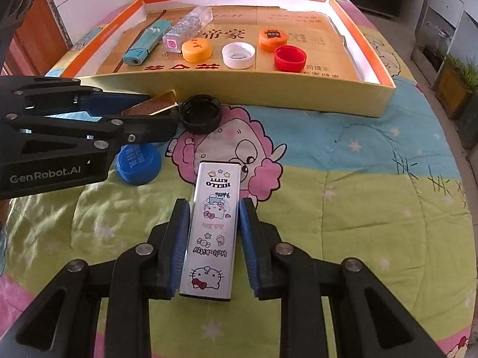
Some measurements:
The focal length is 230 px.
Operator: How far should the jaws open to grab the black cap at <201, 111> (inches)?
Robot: About 1.2 inches across.
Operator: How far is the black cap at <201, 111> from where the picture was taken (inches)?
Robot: The camera is 6.5 inches from the black cap at <201, 111>.
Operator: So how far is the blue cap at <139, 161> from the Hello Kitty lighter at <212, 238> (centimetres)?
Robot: That's roughly 6.7 centimetres.
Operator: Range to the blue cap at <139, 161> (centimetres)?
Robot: Roughly 14.0 centimetres from the viewpoint.
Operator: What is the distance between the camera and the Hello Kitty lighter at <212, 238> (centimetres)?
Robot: 10.8 centimetres from the camera.
